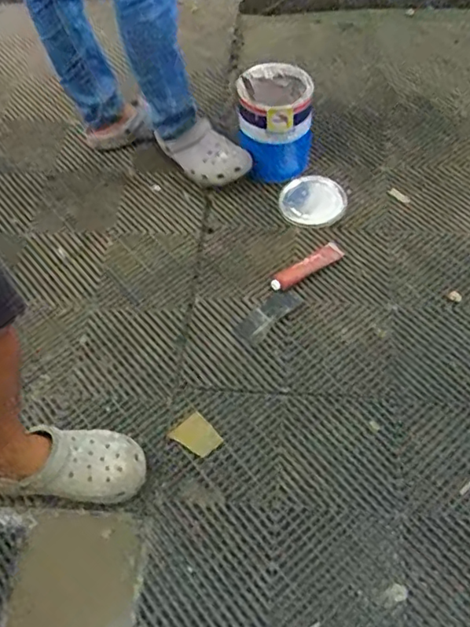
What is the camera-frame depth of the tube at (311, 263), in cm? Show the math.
Edges: (271, 288), (340, 247)
Real size across the view ≈ 16.7 cm
Apparent size = √((340 - 271)² + (288 - 247)²) = 80 px
Focal length ≈ 560 px
Distance = focal length · real size / apparent size = 560 · 16.7 / 80 = 116.9 cm
